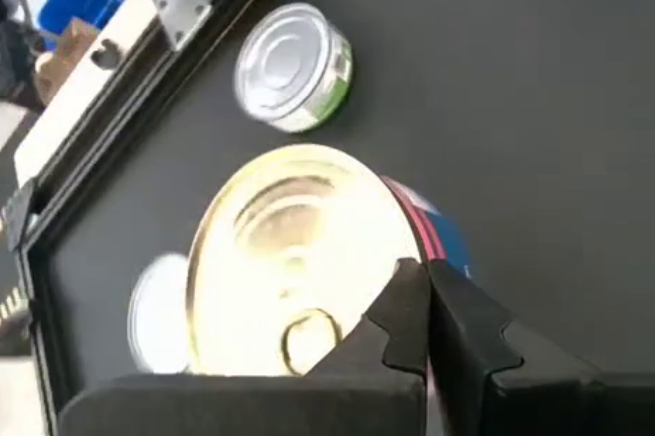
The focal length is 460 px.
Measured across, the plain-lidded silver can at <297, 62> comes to 8 cm.
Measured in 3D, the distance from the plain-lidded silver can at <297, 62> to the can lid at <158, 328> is 21 cm.
